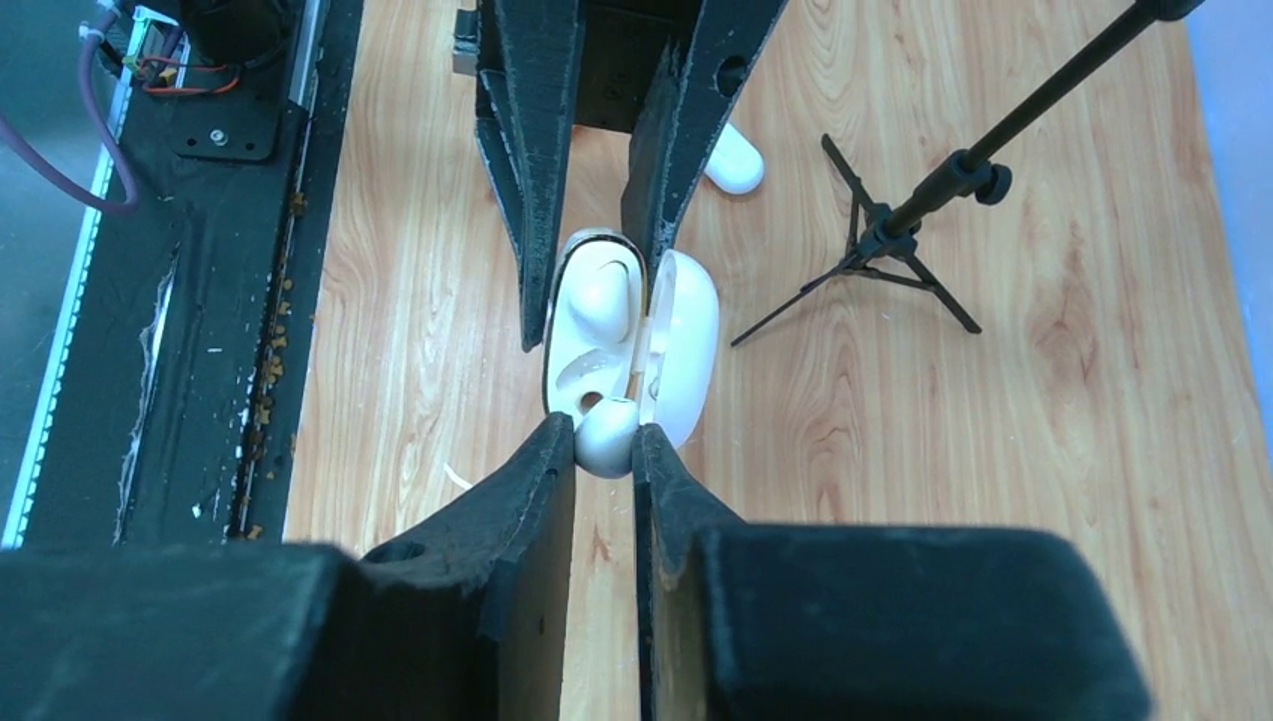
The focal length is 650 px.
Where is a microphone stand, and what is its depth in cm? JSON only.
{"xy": [966, 176], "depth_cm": 33.3}
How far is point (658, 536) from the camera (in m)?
0.082
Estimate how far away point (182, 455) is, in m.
0.413
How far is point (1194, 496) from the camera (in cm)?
46.9
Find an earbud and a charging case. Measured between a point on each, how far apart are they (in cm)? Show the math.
Earbud: pixel (598, 293), depth: about 15.0 cm
Charging case: pixel (629, 341), depth: about 15.6 cm
Offset across the image: about 1.3 cm
Depth offset = 15.6 - 15.0 = 0.6 cm
Straight-line distance = sqrt(offset across the image^2 + depth offset^2) = sqrt(1.3^2 + 0.6^2) = 1.4 cm
